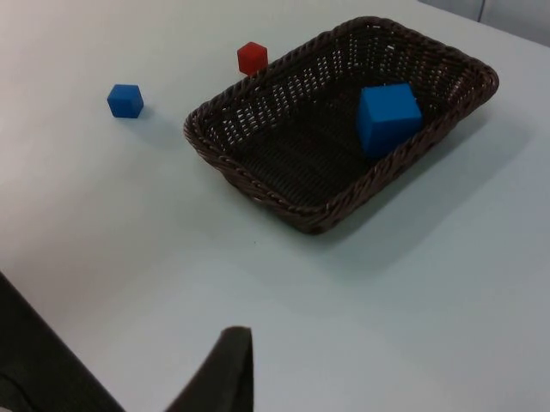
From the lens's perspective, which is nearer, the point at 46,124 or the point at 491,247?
the point at 491,247

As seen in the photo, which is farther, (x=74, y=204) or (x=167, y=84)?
(x=167, y=84)

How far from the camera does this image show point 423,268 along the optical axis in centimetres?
46.7

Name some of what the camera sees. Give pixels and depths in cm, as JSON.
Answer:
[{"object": "small red cube", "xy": [252, 57], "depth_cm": 65.6}, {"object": "small blue cube", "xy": [126, 99], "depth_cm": 61.2}, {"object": "dark brown wicker basket", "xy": [259, 184], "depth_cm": 46.5}]

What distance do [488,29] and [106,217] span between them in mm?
562

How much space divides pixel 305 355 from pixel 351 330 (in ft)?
0.143

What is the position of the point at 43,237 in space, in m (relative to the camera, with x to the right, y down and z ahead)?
(-0.224, 0.016, 0.513)

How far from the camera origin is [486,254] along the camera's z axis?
47.3 centimetres

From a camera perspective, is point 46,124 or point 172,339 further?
point 46,124

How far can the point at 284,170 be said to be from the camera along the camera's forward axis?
54.7 cm

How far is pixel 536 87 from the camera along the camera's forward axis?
2.067ft

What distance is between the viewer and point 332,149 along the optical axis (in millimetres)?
564

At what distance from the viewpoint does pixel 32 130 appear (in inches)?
24.51

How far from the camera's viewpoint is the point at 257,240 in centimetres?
49.7

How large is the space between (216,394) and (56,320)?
41.2 centimetres

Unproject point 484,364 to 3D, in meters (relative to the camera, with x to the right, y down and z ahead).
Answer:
(0.161, 0.110, 0.405)

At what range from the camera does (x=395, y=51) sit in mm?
612

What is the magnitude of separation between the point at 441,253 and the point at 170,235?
0.254m
